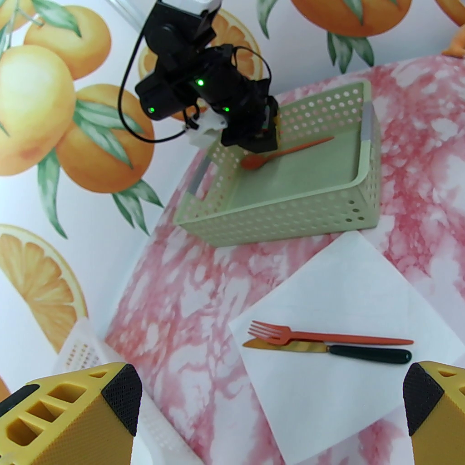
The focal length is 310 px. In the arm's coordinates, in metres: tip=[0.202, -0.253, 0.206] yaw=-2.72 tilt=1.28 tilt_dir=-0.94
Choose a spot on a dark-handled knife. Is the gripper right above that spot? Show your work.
Dark-handled knife: pixel (369, 354)
Spot straight below the gripper: (388, 412)
Error right in the picture ≈ -0.007 m
Error up in the picture ≈ 0.059 m
Picture right, in the arm's axes = (cos(yaw), sin(yaw)) = (cos(-2.72), sin(-2.72)) = (-0.912, -0.409)
Picture up, in the arm's axes = (-sin(yaw), cos(yaw)) = (0.409, -0.912)
Move = error right · picture right + error up · picture up = -0.007 · (-0.912, -0.409) + 0.059 · (0.409, -0.912) = (0.031, -0.051) m
Target = tip + move = (0.202, -0.253) + (0.031, -0.051) = (0.233, -0.304) m
Length of the move = √(0.031² + (-0.051)²) = 0.060 m
Lined up (within 0.02 m)? 0.060 ≥ 0.02, so no
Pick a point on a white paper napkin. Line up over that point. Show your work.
White paper napkin: pixel (351, 281)
Spot straight below the gripper: (388, 412)
Error right in the picture ≈ -0.012 m
Error up in the picture ≈ 0.147 m
Picture right, in the arm's axes = (cos(yaw), sin(yaw)) = (cos(-2.72), sin(-2.72)) = (-0.912, -0.409)
Picture up, in the arm's axes = (-sin(yaw), cos(yaw)) = (0.409, -0.912)
Move = error right · picture right + error up · picture up = -0.012 · (-0.912, -0.409) + 0.147 · (0.409, -0.912) = (0.071, -0.129) m
Target = tip + move = (0.202, -0.253) + (0.071, -0.129) = (0.273, -0.382) m
Length of the move = √(0.071² + (-0.129)²) = 0.147 m
Lined up already (within 0.02 m)? 0.147 ≥ 0.02, so no
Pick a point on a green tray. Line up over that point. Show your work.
Green tray: pixel (282, 222)
Spot straight below the gripper: (388, 412)
Error right in the picture ≈ -0.067 m
Error up in the picture ≈ 0.231 m
Picture right, in the arm's axes = (cos(yaw), sin(yaw)) = (cos(-2.72), sin(-2.72)) = (-0.912, -0.409)
Picture up, in the arm's axes = (-sin(yaw), cos(yaw)) = (0.409, -0.912)
Move = error right · picture right + error up · picture up = -0.067 · (-0.912, -0.409) + 0.231 · (0.409, -0.912) = (0.156, -0.183) m
Target = tip + move = (0.202, -0.253) + (0.156, -0.183) = (0.358, -0.436) m
Length of the move = √(0.156² + (-0.183)²) = 0.240 m
Lined up already (within 0.02 m)? 0.240 ≥ 0.02, so no
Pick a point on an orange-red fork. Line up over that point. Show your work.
Orange-red fork: pixel (305, 336)
Spot straight below the gripper: (388, 412)
Error right in the picture ≈ -0.070 m
Error up in the picture ≈ 0.097 m
Picture right, in the arm's axes = (cos(yaw), sin(yaw)) = (cos(-2.72), sin(-2.72)) = (-0.912, -0.409)
Picture up, in the arm's axes = (-sin(yaw), cos(yaw)) = (0.409, -0.912)
Move = error right · picture right + error up · picture up = -0.070 · (-0.912, -0.409) + 0.097 · (0.409, -0.912) = (0.104, -0.060) m
Target = tip + move = (0.202, -0.253) + (0.104, -0.060) = (0.306, -0.313) m
Length of the move = √(0.104² + (-0.060)²) = 0.120 m
Lined up already (within 0.02 m)? 0.120 ≥ 0.02, so no
